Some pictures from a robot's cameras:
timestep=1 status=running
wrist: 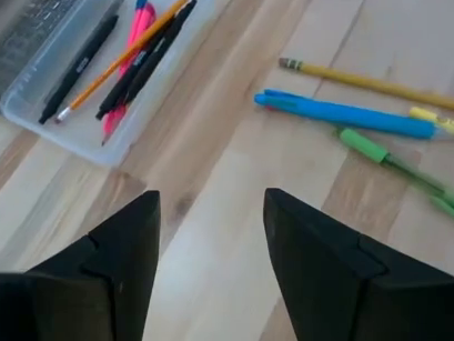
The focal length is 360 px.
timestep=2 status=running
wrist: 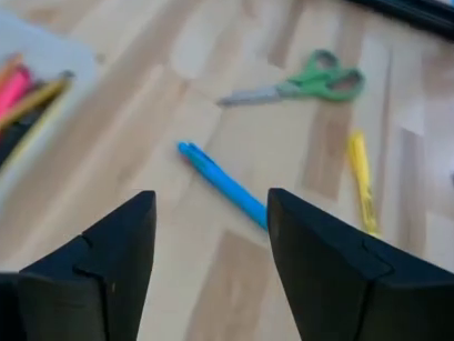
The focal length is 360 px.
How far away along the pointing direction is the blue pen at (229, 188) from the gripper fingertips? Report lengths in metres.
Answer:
Around 0.187 m to go.
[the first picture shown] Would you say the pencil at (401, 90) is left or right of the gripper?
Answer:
I'm going with right.
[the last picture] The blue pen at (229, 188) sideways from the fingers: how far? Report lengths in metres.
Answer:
Maybe 0.031 m right.
